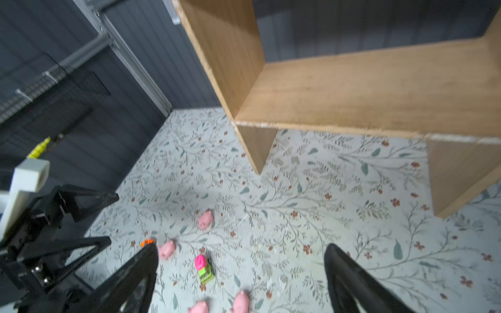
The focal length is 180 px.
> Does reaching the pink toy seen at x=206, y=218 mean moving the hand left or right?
Left.
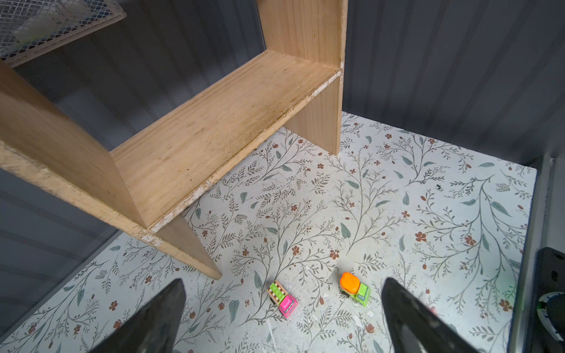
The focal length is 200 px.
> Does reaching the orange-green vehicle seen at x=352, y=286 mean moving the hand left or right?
Right.
